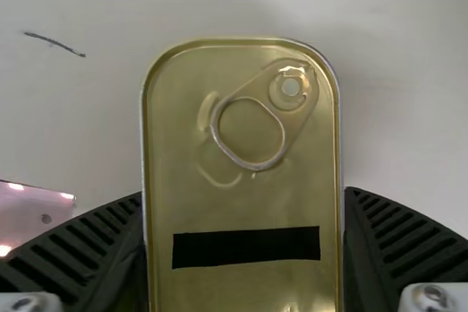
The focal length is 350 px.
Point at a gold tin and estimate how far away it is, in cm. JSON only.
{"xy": [244, 302], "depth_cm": 9.9}
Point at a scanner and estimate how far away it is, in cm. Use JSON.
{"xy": [30, 212], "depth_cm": 13.4}
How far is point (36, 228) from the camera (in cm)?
13.4
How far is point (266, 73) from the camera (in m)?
0.101
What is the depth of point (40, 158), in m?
0.134
